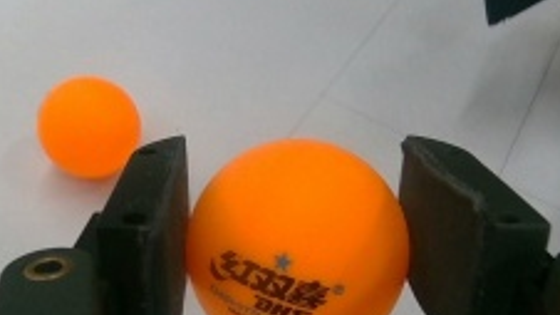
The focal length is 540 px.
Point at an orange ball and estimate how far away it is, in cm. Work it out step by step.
Location: (87, 115)
Edges: (38, 127), (140, 127)
Size in the image = 140 - 38 = 102 px
Actual size ~ 3.8 cm
Distance = focal length * actual size / size in the image = 540 * 3.8 / 102 = 20.1 cm
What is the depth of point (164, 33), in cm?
28.6
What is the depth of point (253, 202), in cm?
10.1
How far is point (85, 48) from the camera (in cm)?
27.4
